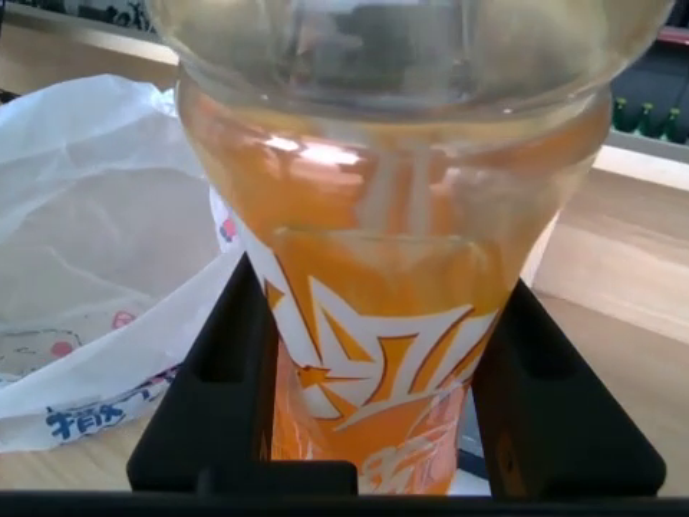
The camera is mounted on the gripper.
what is distance of pixel (40, 140) to the camera
[A] 579 millimeters [B] 999 millimeters [C] 335 millimeters [D] 194 millimeters
C
what is distance of pixel (501, 418) to the camera
[A] 154 millimeters [B] 86 millimeters
B
what is distance of pixel (35, 297) to the camera
[A] 835 millimeters [B] 1282 millimeters [C] 354 millimeters [D] 544 millimeters
C
